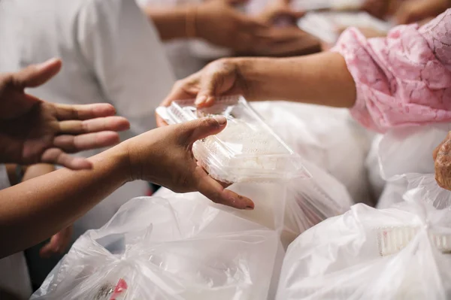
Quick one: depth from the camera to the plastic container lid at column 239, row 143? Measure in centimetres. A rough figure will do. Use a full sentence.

From the viewpoint of this photo, the plastic container lid at column 239, row 143 is 69 centimetres away.

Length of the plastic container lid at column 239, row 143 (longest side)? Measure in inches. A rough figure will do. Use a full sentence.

The maximum extent of the plastic container lid at column 239, row 143 is roughly 7 inches.

